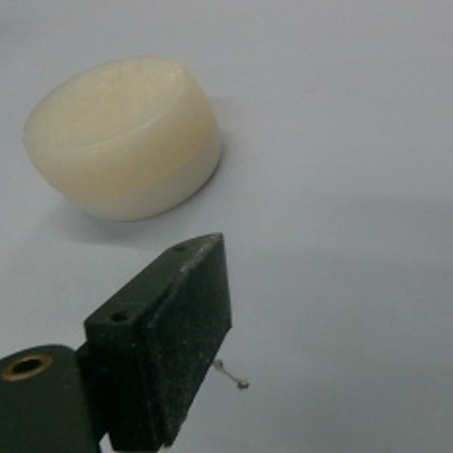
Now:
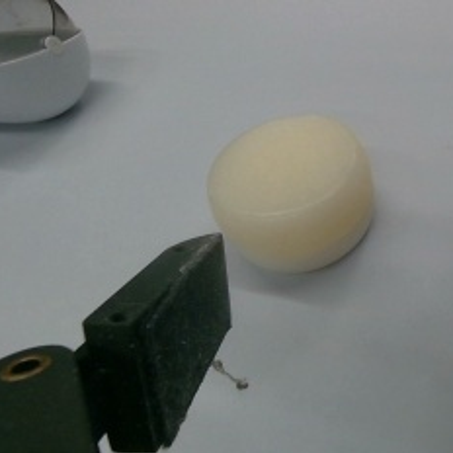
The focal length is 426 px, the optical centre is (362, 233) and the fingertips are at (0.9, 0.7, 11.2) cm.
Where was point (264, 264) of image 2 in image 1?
[93, 210]
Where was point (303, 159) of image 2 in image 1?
[127, 97]
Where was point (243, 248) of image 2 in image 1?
[69, 194]
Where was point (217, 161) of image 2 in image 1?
[39, 106]
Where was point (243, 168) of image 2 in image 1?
[62, 110]
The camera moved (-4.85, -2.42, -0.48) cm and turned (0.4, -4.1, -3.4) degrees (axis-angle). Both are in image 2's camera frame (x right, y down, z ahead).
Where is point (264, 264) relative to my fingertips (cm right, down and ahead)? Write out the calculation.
In image 1: (93, 210)
Lens distortion: small
Corrected for the turn = (93, 210) rotated by (-0.4, 4.1, 3.4) degrees = (136, 199)
Parallax in x = 136 - 264 = -128 px
Pixels from centre = 136 - 362 = -226 px
Depth = (focal length · move right - pixels from centre · move ahead) / parallax = (426 · (-4.85) - (-226) · (-0.48)) / (-128) = (-2066.1 - 108.48) / (-128) = -2174.58 / (-128) = 17.0 cm
Right of the camera = (x - centre x) · depth / focal length = (264 - 362) · 17.0 / 426 = -3.9 cm
Down from the camera = (y - centre y) · depth / focal length = (264 - 233) · 17.0 / 426 = 1.2 cm
From the fingertips = (right, down, depth) - fingertips = (-3.9, 1.2, 17.0) - (0.9, 0.7, 11.2) = (-4.8, 0.5, 5.8) cm
Between the fingers? no
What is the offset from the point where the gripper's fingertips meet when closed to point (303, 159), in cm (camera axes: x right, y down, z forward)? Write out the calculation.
In image 1: (127, 97)
Lens distortion: small
Corrected for the turn = (127, 97) rotated by (-0.4, 4.1, 3.4) degrees = (174, 93)
Parallax in x = 174 - 303 = -129 px
Pixels from centre = 174 - 362 = -188 px
Depth = (focal length · move right - pixels from centre · move ahead) / parallax = (426 · (-4.85) - (-188) · (-0.48)) / (-129) = (-2066.1 - 90.24) / (-129) = -2156.34 / (-129) = 16.7 cm
Right of the camera = (x - centre x) · depth / focal length = (303 - 362) · 16.7 / 426 = -2.3 cm
Down from the camera = (y - centre y) · depth / focal length = (159 - 233) · 16.7 / 426 = -2.9 cm
From the fingertips = (right, down, depth) - fingertips = (-2.3, -2.9, 16.7) - (0.9, 0.7, 11.2) = (-3.2, -3.6, 5.5) cm
Between the fingers? no
